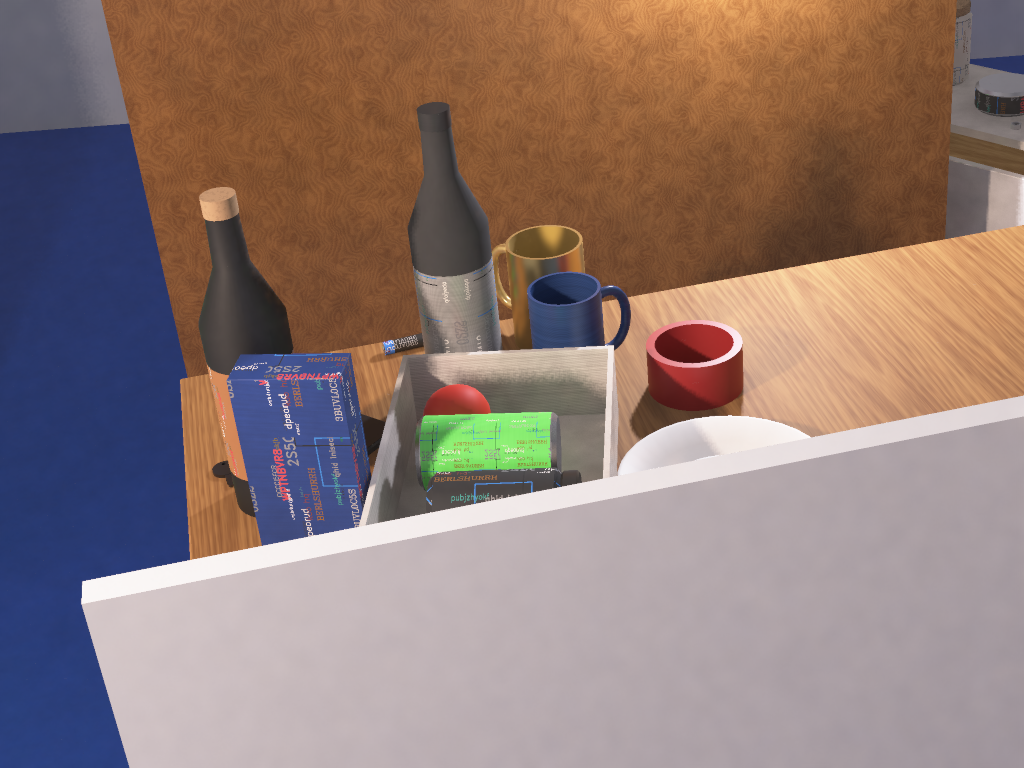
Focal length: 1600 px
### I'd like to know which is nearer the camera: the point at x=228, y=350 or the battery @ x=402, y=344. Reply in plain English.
Should be the point at x=228, y=350.

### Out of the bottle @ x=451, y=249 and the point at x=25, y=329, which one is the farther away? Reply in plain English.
That would be the point at x=25, y=329.

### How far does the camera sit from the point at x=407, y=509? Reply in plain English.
Around 143cm.

